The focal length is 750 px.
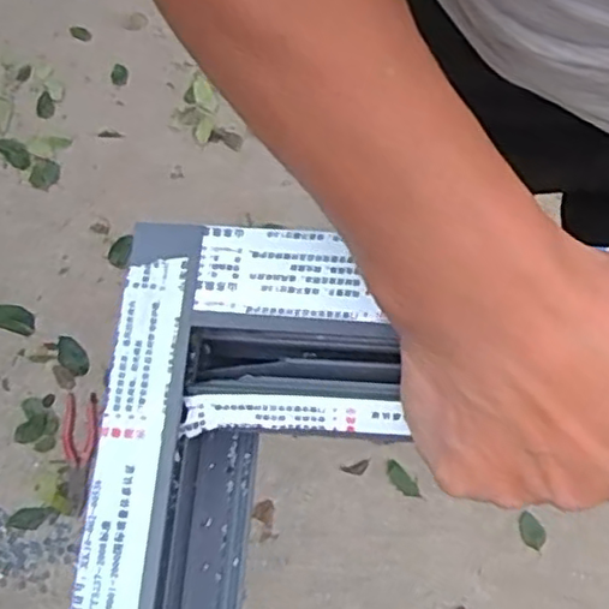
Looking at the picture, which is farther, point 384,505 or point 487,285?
point 384,505

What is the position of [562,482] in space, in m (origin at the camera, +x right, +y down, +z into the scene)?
(0.090, 0.062, 0.257)

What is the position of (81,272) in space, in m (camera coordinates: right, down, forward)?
(-0.392, -0.056, 1.345)

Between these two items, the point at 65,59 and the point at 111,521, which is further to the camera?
the point at 65,59

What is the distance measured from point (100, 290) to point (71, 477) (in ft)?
1.070

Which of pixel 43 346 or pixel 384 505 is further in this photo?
pixel 43 346

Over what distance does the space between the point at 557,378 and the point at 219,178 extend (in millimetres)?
1200

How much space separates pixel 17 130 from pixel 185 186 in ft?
1.154

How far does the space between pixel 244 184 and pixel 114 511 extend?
3.751 feet

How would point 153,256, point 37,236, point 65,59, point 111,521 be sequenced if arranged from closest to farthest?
point 111,521 < point 153,256 < point 37,236 < point 65,59

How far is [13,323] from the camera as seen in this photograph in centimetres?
130.9

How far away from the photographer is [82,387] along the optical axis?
124.8cm

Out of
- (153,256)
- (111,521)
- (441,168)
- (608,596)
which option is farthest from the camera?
(608,596)

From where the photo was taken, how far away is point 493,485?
267mm

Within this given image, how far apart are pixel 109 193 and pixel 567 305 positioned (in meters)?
1.258

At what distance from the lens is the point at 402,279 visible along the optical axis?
237 mm

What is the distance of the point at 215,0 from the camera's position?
0.744 feet

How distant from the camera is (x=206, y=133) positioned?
141.7 cm

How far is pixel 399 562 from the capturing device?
1119 mm

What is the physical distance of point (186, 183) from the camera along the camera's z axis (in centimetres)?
138.6

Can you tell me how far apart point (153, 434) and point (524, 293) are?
0.149 meters

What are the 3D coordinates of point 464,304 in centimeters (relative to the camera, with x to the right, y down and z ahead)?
(4.9, 0.0, 23.1)

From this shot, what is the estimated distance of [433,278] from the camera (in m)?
0.229
